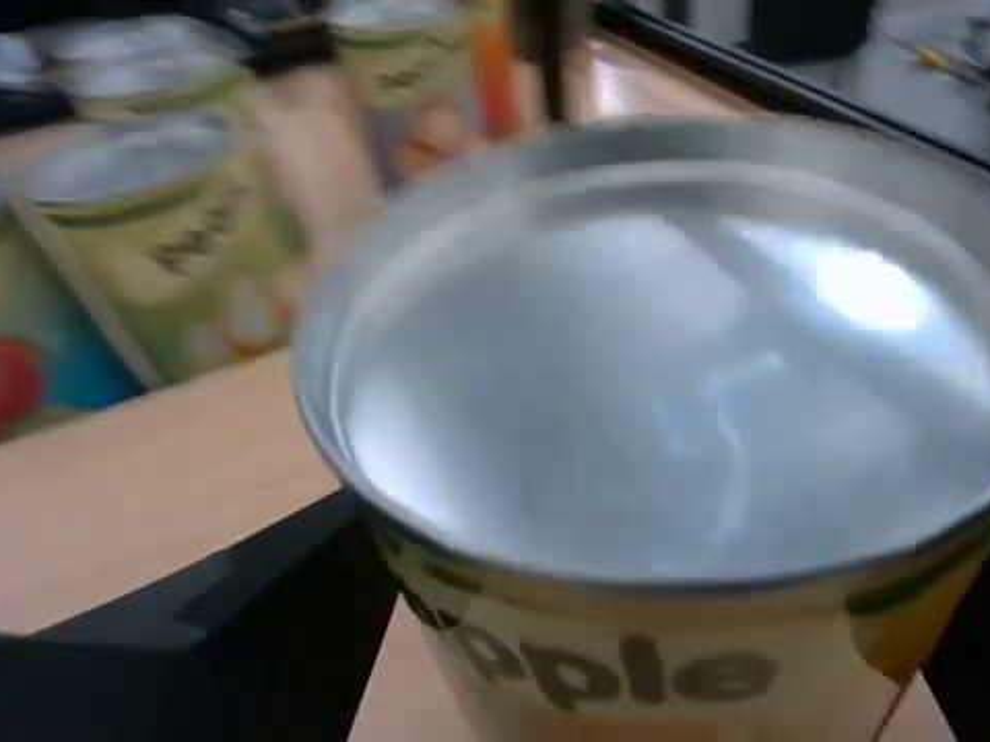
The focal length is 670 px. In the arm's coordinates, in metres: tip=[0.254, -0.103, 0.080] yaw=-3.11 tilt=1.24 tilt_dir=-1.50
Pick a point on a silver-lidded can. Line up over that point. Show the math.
Silver-lidded can: pixel (401, 38)
Going straight down, the gripper lands at: (656, 731)
Error right in the picture ~ -0.097 m
Error up in the picture ~ 0.272 m
Picture right, in the arm's axes = (cos(yaw), sin(yaw)) = (cos(-3.11), sin(-3.11)) = (-1.000, -0.032)
Picture up, in the arm's axes = (-sin(yaw), cos(yaw)) = (0.032, -1.000)
Move = error right * picture right + error up * picture up = -0.097 * (-1.000, -0.032) + 0.272 * (0.032, -1.000) = (0.106, -0.269) m
New position = tip + move = (0.254, -0.103) + (0.106, -0.269) = (0.360, -0.372) m
Distance to move = sqrt(0.106**2 + (-0.269)**2) = 0.289 m
Lined up already (within 0.02 m)? 0.289 >= 0.02, so no
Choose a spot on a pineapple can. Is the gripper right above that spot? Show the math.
Pineapple can: pixel (180, 250)
Going straight down, the gripper lands at: (656, 731)
Error right in the picture ~ -0.143 m
Error up in the picture ~ 0.119 m
Picture right, in the arm's axes = (cos(yaw), sin(yaw)) = (cos(-3.11), sin(-3.11)) = (-1.000, -0.032)
Picture up, in the arm's axes = (-sin(yaw), cos(yaw)) = (0.032, -1.000)
Move = error right * picture right + error up * picture up = -0.143 * (-1.000, -0.032) + 0.119 * (0.032, -1.000) = (0.147, -0.114) m
New position = tip + move = (0.254, -0.103) + (0.147, -0.114) = (0.401, -0.217) m
Distance to move = sqrt(0.147**2 + (-0.114)**2) = 0.186 m
Lined up (within 0.02 m)? 0.186 >= 0.02, so no
